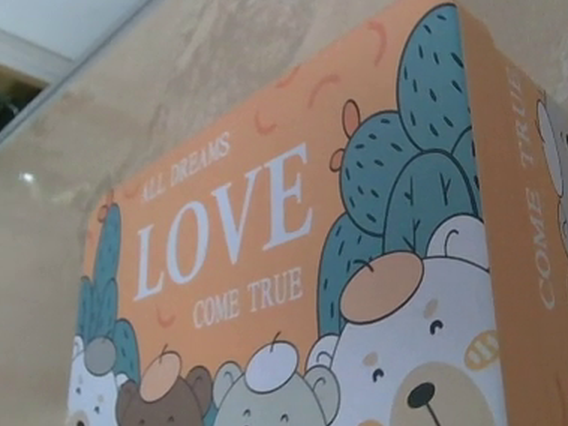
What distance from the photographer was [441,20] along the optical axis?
0.12 metres

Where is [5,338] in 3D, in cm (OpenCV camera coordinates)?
(-23.6, 10.7, 52.2)

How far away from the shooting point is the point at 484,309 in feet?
0.33

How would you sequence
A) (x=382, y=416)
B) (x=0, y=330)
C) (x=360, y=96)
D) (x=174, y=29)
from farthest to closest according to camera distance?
1. (x=0, y=330)
2. (x=174, y=29)
3. (x=360, y=96)
4. (x=382, y=416)

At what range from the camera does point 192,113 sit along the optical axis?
360 millimetres

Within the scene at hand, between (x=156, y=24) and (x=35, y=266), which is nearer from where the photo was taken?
(x=156, y=24)

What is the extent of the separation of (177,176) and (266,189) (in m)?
0.05

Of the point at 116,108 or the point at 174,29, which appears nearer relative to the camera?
the point at 174,29

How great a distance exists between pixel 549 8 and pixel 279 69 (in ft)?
0.47

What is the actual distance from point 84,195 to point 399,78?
1.218ft

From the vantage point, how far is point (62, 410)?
1.305 ft

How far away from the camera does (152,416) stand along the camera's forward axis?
0.17 metres

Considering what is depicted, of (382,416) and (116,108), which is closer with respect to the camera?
(382,416)

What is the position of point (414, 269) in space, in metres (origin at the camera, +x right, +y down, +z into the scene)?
(0.025, 0.011, 0.113)

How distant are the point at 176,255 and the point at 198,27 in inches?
9.23

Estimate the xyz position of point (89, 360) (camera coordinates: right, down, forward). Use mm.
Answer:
(-68, 52, 213)

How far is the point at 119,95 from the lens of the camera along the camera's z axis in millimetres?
453

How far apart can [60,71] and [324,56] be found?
0.64m

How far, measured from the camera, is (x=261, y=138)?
6.46 inches

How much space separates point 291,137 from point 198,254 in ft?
0.15

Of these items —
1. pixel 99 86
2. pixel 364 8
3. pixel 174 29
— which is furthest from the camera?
pixel 99 86

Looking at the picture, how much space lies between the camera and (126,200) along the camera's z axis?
0.22m

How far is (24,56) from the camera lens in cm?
69.9
